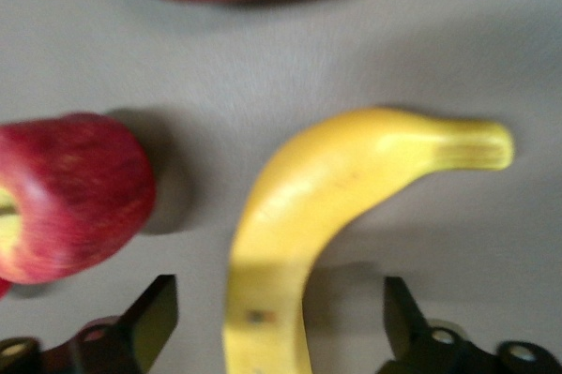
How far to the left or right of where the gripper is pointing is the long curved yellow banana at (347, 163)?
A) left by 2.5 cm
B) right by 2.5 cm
B
